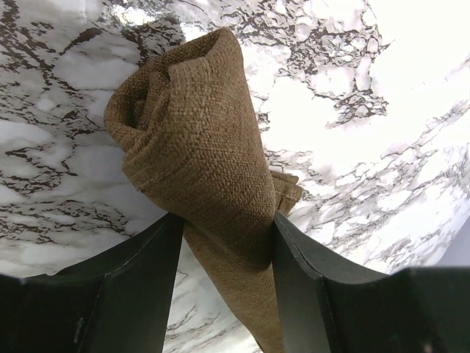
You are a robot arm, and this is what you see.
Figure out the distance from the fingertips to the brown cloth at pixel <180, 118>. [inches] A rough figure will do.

I'd put it at 3 inches.

